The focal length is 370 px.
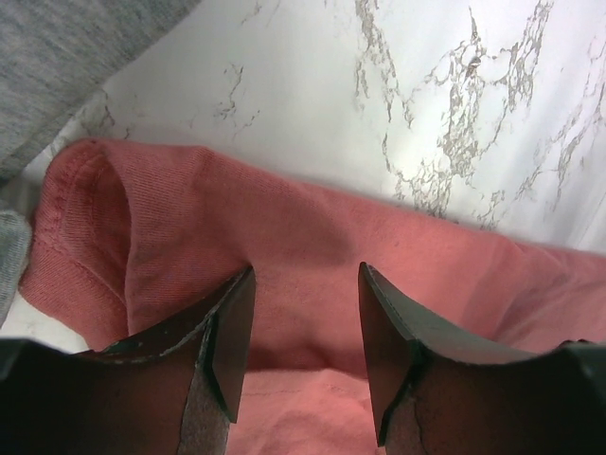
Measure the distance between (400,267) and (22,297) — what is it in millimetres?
150

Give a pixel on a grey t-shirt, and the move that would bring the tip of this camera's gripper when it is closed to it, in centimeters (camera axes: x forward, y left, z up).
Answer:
(57, 57), offset (-7.4, 5.0, 5.4)

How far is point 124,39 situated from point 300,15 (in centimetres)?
6.8

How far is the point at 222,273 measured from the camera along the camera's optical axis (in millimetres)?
136

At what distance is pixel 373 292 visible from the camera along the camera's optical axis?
115mm

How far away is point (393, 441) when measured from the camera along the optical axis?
89 mm

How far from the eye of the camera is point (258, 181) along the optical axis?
0.131 m

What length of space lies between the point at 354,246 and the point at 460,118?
0.274 ft

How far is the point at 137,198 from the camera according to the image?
109 mm

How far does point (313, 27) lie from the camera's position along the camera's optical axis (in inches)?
5.17

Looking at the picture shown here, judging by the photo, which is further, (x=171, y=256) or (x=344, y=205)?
(x=344, y=205)

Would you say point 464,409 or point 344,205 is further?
point 344,205

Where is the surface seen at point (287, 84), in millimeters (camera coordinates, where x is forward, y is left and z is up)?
(134, 8, 52)

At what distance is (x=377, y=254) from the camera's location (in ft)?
0.557

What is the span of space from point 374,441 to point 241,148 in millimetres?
193

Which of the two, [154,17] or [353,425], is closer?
[154,17]

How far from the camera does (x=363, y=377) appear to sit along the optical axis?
0.194 m

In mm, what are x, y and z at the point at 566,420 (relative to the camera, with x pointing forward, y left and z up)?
(34, -24, -18)
